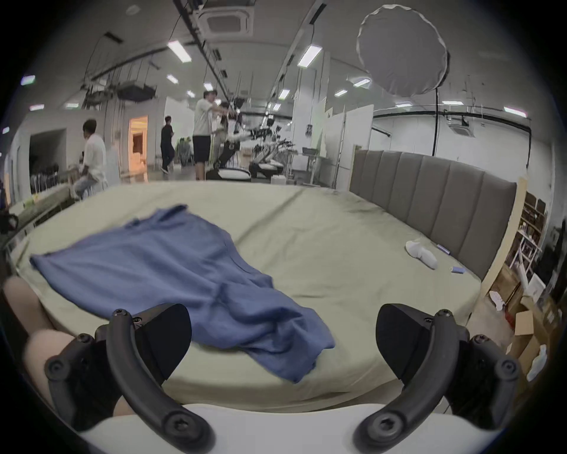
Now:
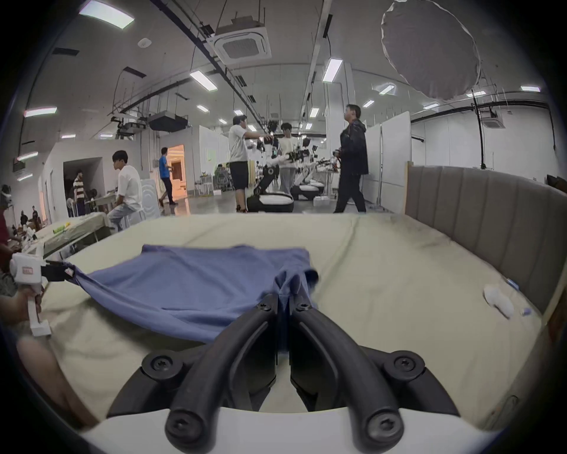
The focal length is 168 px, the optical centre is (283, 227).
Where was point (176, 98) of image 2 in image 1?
[148, 67]
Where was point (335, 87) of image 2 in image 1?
[309, 72]
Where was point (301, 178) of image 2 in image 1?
[261, 157]
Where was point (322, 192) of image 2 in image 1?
[281, 172]
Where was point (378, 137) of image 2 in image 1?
[341, 125]
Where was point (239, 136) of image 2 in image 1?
[204, 110]
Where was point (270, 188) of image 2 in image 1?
[230, 163]
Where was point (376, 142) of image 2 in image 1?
[338, 129]
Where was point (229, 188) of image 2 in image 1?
[190, 162]
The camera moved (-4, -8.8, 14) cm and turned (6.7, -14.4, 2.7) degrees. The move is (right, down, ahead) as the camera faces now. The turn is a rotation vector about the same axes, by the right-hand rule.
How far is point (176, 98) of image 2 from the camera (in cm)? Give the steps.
In image 1: (148, 67)
Lens distortion: too large to triangulate
Depth ≈ 524.1 cm
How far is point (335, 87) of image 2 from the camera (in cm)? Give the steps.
In image 1: (309, 72)
Lens distortion: too large to triangulate
Depth ≈ 469.7 cm
